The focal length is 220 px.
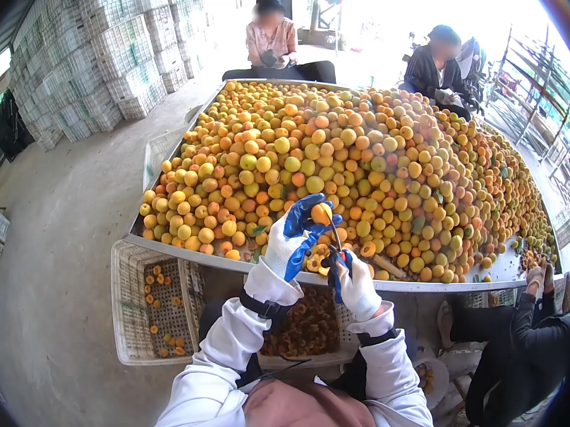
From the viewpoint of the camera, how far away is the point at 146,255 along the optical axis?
34.11 inches

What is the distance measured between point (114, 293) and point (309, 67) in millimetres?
1668

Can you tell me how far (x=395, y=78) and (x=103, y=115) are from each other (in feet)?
9.415

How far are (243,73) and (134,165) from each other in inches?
40.46

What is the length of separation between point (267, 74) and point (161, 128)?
988mm

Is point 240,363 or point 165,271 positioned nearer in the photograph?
point 240,363

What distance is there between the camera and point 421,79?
0.949 metres

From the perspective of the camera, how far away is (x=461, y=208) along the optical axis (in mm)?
535

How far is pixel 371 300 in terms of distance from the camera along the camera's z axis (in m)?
0.331

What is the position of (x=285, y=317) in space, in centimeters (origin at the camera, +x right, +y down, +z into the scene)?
(0.5, 39.7, 76.5)

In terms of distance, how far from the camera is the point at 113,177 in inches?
49.85

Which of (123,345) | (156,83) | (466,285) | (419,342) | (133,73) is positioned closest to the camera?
(466,285)

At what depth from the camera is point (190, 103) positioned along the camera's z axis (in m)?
1.656

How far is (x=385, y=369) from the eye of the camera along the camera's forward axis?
291 millimetres

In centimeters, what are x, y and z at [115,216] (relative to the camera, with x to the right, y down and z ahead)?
(-108.9, 2.0, 109.9)

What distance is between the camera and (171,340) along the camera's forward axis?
2.437 ft

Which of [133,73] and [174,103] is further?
[174,103]

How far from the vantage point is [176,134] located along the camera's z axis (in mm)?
1091

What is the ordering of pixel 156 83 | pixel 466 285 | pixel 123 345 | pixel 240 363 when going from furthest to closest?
pixel 156 83 > pixel 123 345 > pixel 466 285 > pixel 240 363

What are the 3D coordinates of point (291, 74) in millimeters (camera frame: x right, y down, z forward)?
(50, -935, 1248)

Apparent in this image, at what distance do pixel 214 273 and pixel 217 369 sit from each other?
627mm

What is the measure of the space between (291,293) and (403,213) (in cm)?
41.0
